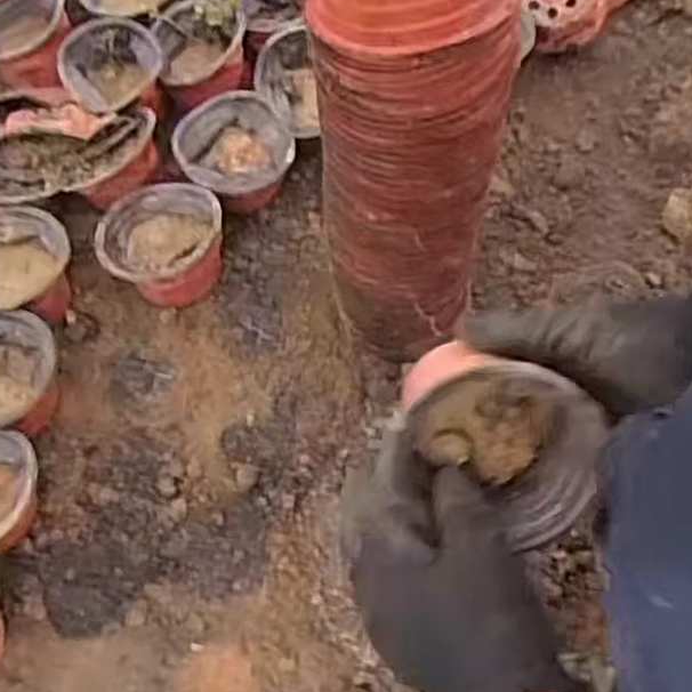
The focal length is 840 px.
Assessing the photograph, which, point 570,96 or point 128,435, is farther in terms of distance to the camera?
point 570,96

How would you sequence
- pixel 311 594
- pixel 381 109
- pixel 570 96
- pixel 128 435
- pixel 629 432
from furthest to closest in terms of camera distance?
pixel 570 96, pixel 128 435, pixel 311 594, pixel 381 109, pixel 629 432

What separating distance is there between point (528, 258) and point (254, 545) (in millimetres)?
319

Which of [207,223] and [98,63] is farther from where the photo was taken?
[98,63]

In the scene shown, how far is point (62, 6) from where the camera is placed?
2.536 feet

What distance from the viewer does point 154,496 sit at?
2.000 ft

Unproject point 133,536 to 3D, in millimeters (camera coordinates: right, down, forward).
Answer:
(-153, 137, 595)

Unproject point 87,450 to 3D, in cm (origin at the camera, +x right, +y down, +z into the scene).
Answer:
(-19.9, 8.0, 63.8)

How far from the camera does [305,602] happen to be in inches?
22.68

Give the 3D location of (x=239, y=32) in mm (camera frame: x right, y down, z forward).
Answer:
(-94, -275, 745)

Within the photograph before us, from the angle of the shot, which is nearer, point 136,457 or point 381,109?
point 381,109

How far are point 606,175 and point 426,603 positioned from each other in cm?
50.4

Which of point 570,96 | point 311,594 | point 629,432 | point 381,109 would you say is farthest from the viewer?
point 570,96

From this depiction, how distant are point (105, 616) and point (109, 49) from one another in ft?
1.64

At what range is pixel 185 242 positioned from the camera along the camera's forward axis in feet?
2.25

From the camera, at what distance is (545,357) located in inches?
15.71

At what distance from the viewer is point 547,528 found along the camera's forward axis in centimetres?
40.1

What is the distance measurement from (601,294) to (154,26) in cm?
47.5

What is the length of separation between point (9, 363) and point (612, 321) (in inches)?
17.66

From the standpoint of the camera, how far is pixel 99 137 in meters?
0.72

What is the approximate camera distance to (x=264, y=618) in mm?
572

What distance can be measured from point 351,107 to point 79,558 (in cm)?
37.1

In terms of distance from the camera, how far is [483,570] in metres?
0.36
